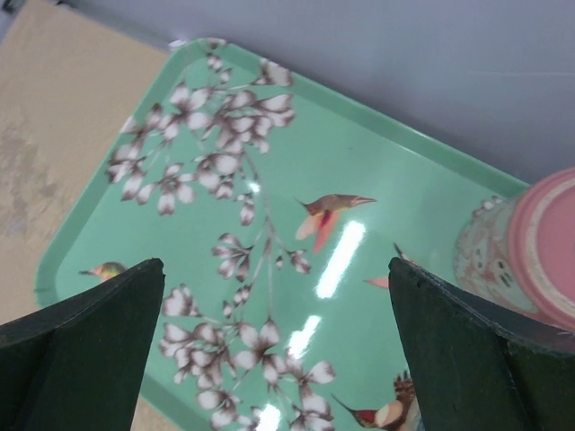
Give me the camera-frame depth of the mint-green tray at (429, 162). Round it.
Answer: Estimated at 33cm.
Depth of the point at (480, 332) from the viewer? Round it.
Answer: I'd estimate 8cm.
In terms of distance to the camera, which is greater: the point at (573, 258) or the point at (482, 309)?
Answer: That would be the point at (573, 258).
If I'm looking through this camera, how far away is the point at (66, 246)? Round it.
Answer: Its depth is about 37cm.
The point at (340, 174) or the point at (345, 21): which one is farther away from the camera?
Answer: The point at (340, 174) is deeper.
